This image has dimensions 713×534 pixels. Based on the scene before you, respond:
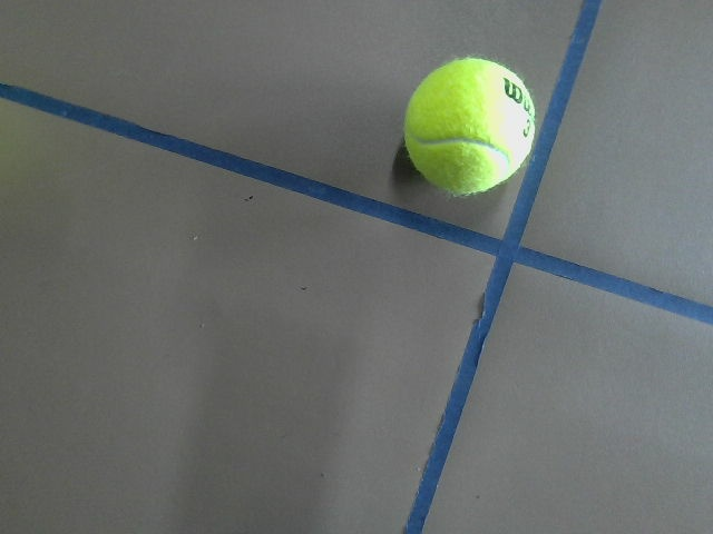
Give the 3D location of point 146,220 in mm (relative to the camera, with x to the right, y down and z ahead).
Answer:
(-133, -28, 323)

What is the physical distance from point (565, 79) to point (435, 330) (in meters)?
0.169

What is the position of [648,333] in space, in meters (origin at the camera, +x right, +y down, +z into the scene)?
(0.172, 0.040, 0.304)

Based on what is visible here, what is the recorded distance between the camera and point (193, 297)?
0.322m

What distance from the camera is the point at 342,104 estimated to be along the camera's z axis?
315mm

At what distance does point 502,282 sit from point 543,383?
0.214 feet

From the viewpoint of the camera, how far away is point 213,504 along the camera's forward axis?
1.056ft

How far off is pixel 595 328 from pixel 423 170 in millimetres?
142

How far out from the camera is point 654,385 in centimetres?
30.5

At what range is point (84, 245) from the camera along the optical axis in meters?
0.326

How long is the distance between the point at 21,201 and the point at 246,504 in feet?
0.786

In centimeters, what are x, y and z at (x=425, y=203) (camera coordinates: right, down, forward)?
(4.1, -3.8, 31.2)

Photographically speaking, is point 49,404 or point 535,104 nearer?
point 535,104

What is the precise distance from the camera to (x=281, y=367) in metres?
0.319

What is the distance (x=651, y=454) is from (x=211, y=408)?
26.7 centimetres

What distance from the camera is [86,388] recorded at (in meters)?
0.326

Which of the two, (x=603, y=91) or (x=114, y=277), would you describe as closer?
(x=603, y=91)

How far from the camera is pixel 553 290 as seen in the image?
308 millimetres

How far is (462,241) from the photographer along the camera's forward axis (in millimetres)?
311

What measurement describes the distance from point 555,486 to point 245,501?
7.45 inches
